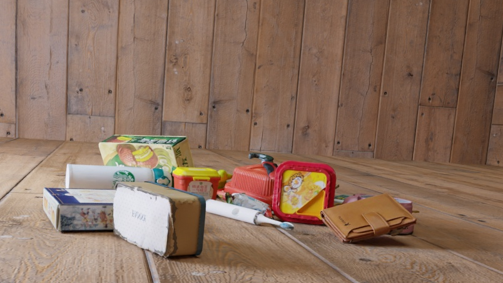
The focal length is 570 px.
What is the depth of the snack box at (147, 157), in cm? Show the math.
Opposite edges: (102, 159), (193, 161)
Real span across the view ≈ 21.8 cm
Span in pixels = √((193 - 102)² + (161 - 159)²) = 91 px
Distance from the camera = focal length · real span / span in pixels = 570 · 21.8 / 91 = 136.5 cm
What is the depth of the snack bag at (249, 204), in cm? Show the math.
Opposite edges: (225, 193), (271, 210)
Real span across the view ≈ 9.4 cm
Span in pixels = √((271 - 225)² + (210 - 193)²) = 49 px
Distance from the camera = focal length · real span / span in pixels = 570 · 9.4 / 49 = 109.3 cm
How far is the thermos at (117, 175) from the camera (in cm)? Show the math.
Opposite edges: (65, 176), (170, 178)
Real span across the view ≈ 23.0 cm
Span in pixels = √((170 - 65)² + (178 - 176)²) = 105 px
Distance from the camera = focal length · real span / span in pixels = 570 · 23.0 / 105 = 124.9 cm
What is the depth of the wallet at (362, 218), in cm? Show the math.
Opposite edges: (330, 228), (407, 209)
Real span across the view ≈ 13.5 cm
Span in pixels = √((407 - 330)² + (228 - 209)²) = 79 px
Distance from the camera = focal length · real span / span in pixels = 570 · 13.5 / 79 = 97.4 cm
